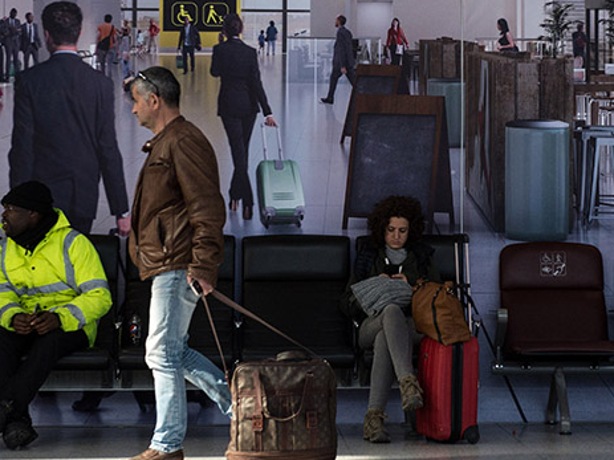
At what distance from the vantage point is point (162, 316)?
15.3 ft

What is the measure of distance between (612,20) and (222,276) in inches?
95.8

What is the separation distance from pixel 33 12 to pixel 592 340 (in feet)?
10.6

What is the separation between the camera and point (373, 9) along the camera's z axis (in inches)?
251

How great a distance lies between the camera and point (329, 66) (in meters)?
6.36

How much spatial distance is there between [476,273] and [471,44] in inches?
46.5

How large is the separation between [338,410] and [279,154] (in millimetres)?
1368

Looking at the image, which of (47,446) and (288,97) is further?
(288,97)

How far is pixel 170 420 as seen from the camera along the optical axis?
4776 millimetres

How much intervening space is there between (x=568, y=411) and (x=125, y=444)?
203cm

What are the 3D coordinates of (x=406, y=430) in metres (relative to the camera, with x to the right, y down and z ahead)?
(0.45, 0.91, 5.57)

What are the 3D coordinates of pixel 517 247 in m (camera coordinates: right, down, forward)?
(1.06, 0.09, 6.14)

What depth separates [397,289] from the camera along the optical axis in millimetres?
5551

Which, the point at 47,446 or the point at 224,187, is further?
the point at 224,187

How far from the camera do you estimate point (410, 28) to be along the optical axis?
629 cm

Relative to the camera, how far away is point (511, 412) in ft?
20.0

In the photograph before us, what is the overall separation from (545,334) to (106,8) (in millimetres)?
2788

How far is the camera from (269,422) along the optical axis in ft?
15.7

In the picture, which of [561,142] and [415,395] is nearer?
[415,395]

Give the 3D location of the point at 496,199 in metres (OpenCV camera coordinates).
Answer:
(1.00, -0.16, 6.48)

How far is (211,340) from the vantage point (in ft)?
19.2
